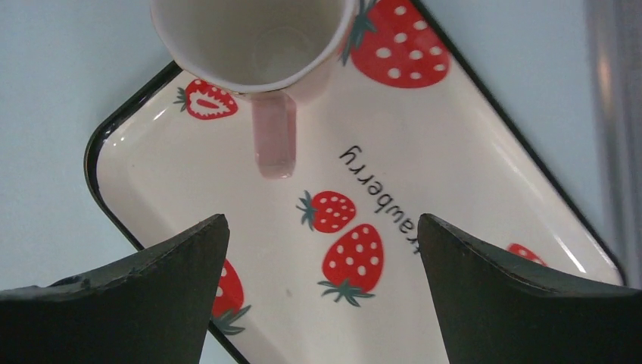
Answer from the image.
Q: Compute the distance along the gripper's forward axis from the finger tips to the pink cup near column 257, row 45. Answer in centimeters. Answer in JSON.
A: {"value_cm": 13.9}
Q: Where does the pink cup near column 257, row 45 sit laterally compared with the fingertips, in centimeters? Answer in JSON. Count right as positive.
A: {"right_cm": -4.6}
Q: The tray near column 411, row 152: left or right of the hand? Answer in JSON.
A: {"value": "right"}
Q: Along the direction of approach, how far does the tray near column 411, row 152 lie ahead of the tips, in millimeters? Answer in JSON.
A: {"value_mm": 91}
